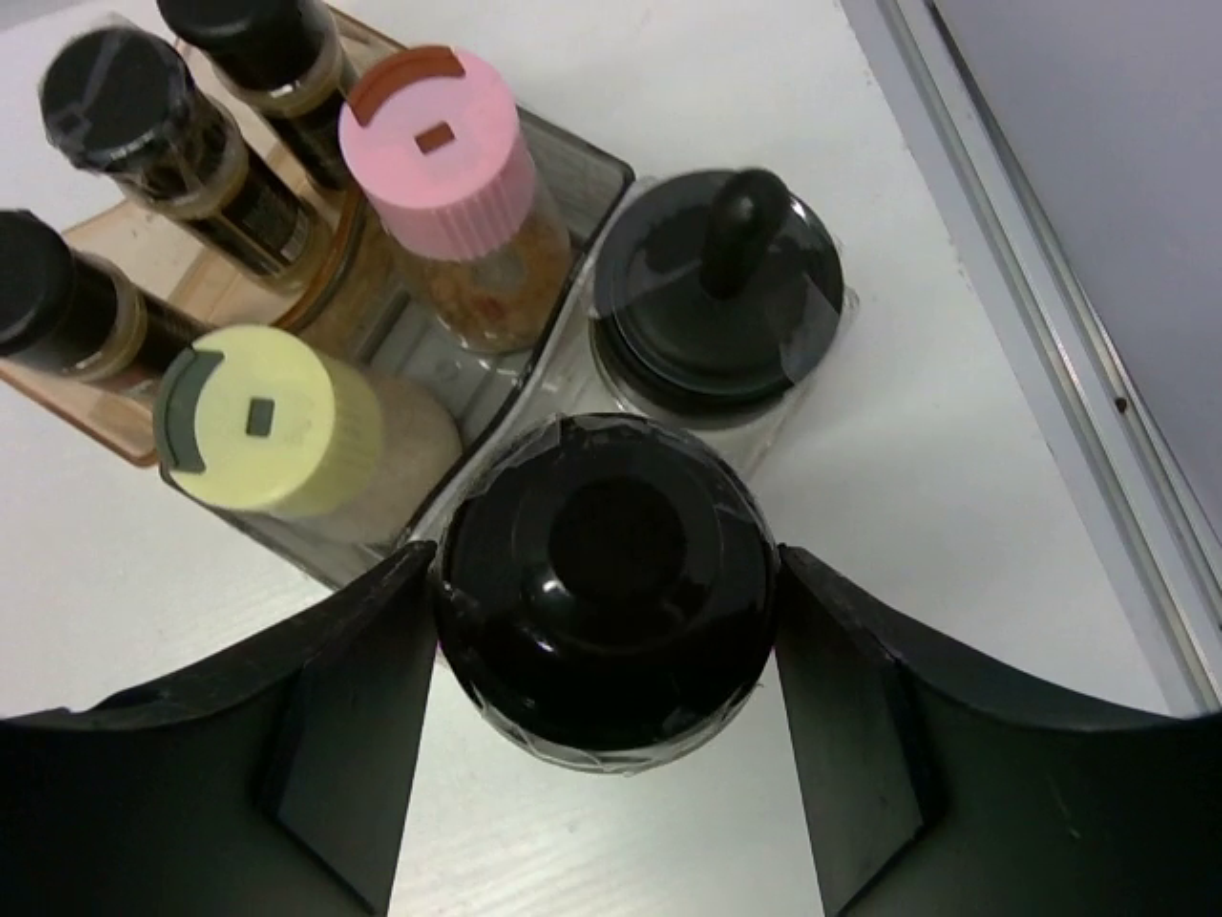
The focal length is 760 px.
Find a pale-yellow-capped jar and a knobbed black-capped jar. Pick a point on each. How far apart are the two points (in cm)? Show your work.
Pale-yellow-capped jar: pixel (256, 417), depth ≈ 18.2 cm
Knobbed black-capped jar: pixel (715, 285), depth ≈ 17.0 cm
Offset across the image ≈ 11.3 cm
Depth offset = 18.2 − 17.0 = 1.2 cm
Straight-line distance = √(offset across the image² + depth offset²) = √(11.3² + 1.2²) = 11.4 cm
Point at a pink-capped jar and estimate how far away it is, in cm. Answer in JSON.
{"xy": [436, 144], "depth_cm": 19.1}
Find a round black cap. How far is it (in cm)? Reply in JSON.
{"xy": [606, 574], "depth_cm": 11.4}
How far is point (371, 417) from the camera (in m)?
0.20
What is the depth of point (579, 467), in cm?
12.3
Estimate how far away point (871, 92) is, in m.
0.30
